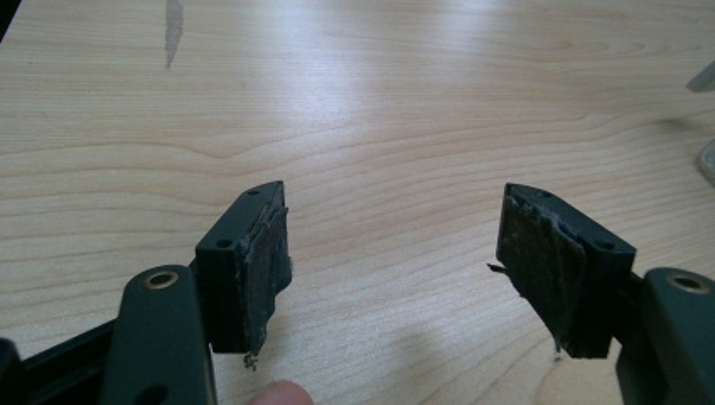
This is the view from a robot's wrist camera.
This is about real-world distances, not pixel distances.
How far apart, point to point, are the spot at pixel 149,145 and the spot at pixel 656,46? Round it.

17 in

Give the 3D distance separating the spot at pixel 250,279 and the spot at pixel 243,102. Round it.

5 in

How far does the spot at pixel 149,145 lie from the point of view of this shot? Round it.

6 in

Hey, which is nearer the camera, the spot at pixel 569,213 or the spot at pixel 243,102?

the spot at pixel 569,213

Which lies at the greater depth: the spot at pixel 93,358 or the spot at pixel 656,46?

the spot at pixel 656,46

